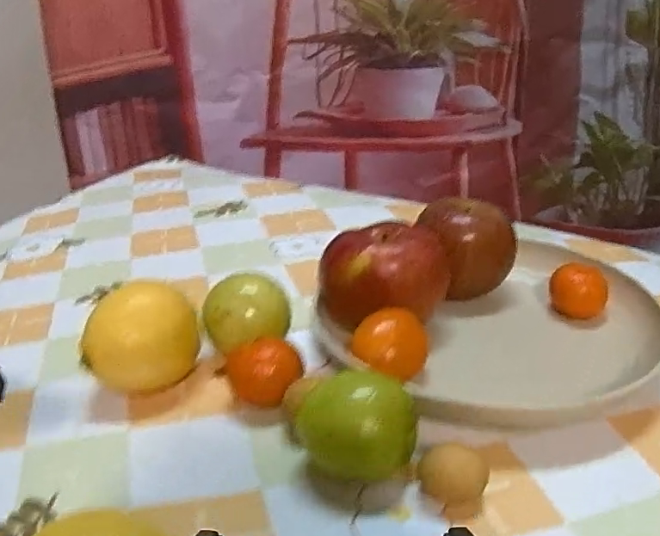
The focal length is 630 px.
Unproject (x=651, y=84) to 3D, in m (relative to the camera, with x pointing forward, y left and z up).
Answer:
(1.040, -0.576, 0.358)

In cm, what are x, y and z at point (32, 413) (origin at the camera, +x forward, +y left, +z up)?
(30.6, 15.7, -7.1)

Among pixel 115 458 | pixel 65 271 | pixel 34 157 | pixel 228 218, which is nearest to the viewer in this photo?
pixel 115 458

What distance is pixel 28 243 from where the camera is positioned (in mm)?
532

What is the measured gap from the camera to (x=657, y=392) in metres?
0.30

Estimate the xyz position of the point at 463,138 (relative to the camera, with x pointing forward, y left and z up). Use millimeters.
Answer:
(1030, -216, 218)

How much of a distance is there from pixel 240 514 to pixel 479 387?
0.435ft

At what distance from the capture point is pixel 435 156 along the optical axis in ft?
3.40

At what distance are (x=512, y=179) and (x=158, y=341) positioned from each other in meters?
0.90

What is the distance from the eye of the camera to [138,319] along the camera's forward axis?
0.29m

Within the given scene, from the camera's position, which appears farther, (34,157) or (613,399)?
(34,157)

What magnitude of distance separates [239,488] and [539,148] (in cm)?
95.1

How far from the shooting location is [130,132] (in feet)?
3.03

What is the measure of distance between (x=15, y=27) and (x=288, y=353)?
3.623ft

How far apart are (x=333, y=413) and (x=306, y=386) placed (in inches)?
1.58

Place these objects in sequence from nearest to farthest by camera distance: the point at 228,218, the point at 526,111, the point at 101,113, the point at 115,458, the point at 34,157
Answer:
the point at 115,458 < the point at 228,218 < the point at 101,113 < the point at 526,111 < the point at 34,157

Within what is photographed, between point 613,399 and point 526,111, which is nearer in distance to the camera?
point 613,399

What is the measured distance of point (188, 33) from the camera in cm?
88.4

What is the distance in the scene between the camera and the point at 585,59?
100.9 centimetres

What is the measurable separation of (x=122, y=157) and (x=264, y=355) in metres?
0.73

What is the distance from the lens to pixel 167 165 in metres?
0.75

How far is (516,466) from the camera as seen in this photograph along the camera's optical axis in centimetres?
25.3

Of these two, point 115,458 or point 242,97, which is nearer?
point 115,458
